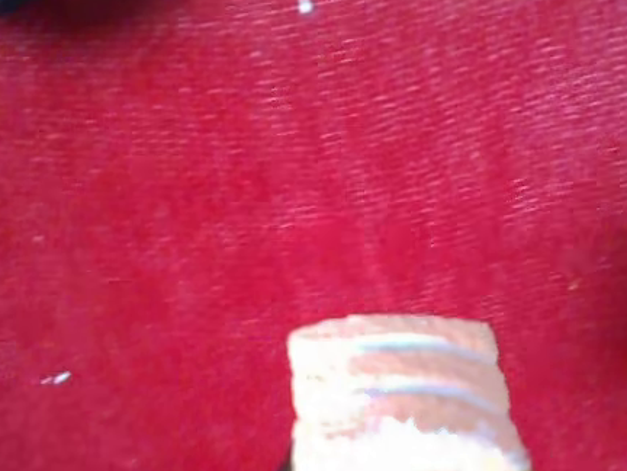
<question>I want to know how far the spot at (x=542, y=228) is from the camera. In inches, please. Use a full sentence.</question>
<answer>The range from the camera to the spot at (x=542, y=228) is 10.8 inches.</answer>
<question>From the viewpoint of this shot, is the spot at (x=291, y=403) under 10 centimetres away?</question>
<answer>no</answer>
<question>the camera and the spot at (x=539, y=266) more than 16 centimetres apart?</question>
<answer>yes</answer>
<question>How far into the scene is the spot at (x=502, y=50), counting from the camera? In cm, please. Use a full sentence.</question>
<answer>The spot at (x=502, y=50) appears at a camera distance of 26.1 centimetres.</answer>
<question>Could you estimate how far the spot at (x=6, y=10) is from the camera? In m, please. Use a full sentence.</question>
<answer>The distance from the camera to the spot at (x=6, y=10) is 0.276 metres.</answer>
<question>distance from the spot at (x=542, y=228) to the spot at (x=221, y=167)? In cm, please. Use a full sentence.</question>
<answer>The straight-line distance between the spot at (x=542, y=228) and the spot at (x=221, y=167) is 10.4 centimetres.</answer>
